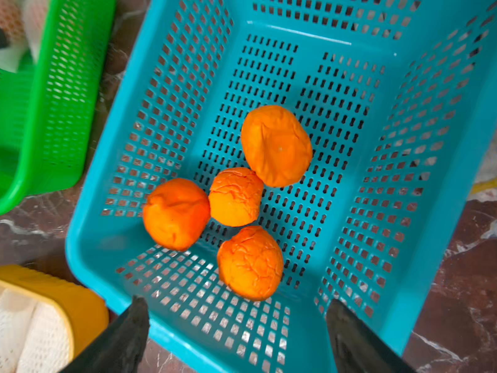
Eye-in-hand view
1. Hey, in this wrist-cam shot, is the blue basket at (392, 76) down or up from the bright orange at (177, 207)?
up
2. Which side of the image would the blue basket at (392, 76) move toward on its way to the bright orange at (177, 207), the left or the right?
left
